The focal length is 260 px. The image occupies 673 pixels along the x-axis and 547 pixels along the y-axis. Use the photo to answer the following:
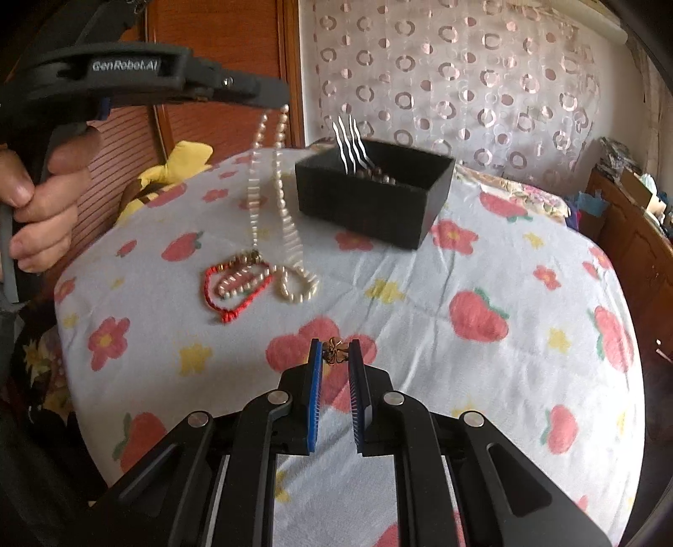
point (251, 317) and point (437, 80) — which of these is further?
point (437, 80)

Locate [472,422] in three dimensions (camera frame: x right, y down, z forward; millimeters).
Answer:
(40, 41, 60)

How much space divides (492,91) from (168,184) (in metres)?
1.97

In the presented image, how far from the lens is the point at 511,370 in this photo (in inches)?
5.12

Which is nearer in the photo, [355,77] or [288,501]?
[288,501]

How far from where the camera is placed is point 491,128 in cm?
135.8

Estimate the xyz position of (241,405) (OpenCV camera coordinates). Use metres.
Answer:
(-0.051, 0.066, 0.124)

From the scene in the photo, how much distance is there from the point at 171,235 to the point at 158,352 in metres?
0.16

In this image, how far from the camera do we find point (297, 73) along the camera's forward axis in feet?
5.32

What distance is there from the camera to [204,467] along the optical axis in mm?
49

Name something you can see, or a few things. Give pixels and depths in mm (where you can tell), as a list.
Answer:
- pearl necklace [278, 176]
- little gold flower charm [335, 353]: 122 mm
- black box [370, 192]: 195 mm
- bed [483, 269]: 195 mm
- hair fork [348, 145]: 271 mm
- red cord bracelet [228, 316]

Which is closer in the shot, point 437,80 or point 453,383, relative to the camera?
point 453,383

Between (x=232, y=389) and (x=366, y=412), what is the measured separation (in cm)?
9.2

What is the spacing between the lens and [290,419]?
7.1cm

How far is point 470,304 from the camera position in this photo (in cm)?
16.9

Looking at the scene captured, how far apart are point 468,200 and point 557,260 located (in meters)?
0.14

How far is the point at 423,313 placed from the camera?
16.6cm

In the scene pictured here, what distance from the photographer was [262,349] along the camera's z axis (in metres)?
0.15
